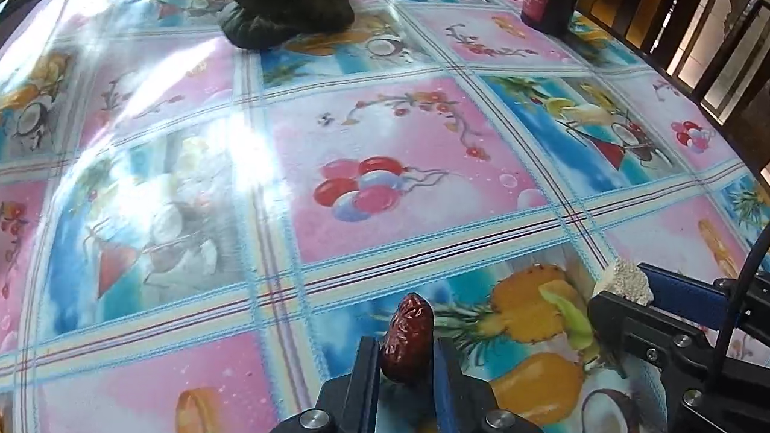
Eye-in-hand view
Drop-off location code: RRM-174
### What does the wrinkled red date at (406, 345) measure lengthwise? Tell me briefly.
Approximately 3.2 centimetres.

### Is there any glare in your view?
Yes, bright light is reflecting off the shiny surface on the left side of the picture.

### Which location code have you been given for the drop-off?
The drop-off location code is RRM-174.

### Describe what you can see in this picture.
A dark gripper has a wrinkled, reddish-brown dried fruit between its tips above a shiny tablecloth printed with fruit, balloons and flowers, with another dark mechanical part holding a pale, crumbly-looking piece on the right and a dark green object near the top.

### How much is the width of the wrinkled red date at (406, 345)? Tell me briefly.
Just about 1.6 centimetres.

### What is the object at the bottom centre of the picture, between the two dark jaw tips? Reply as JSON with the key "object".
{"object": "wrinkled red date"}

### Work out how far the wrinkled red date at (406, 345) is from the camera's viewpoint. Answer in a sentence.
The wrinkled red date at (406, 345) sits about 11.8 centimetres away.

